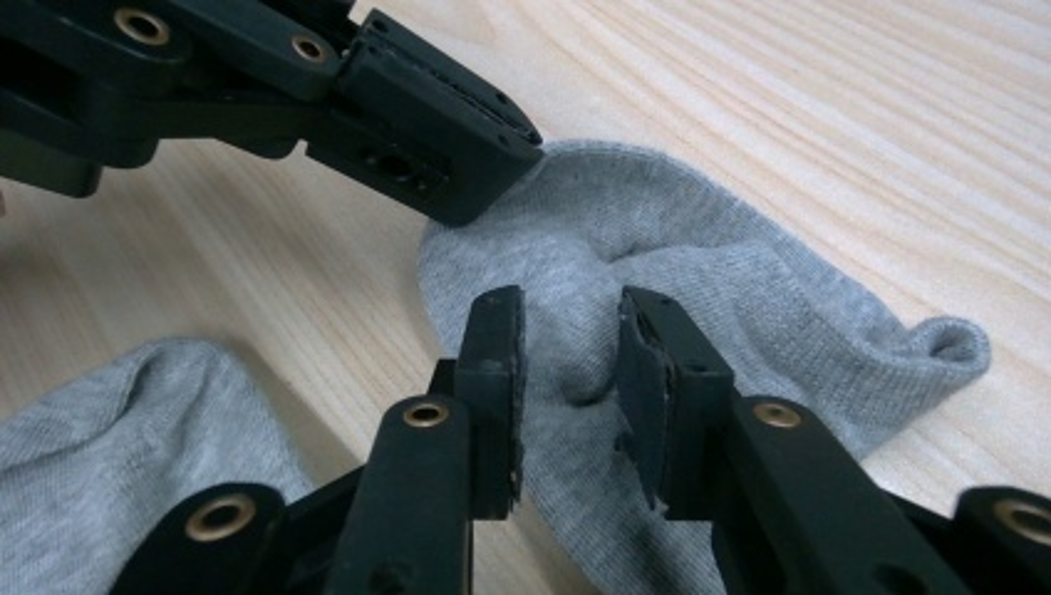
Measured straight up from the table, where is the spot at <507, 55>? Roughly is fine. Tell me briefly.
It's 0 cm up.
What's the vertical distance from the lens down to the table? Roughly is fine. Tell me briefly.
The camera is at 11 cm.
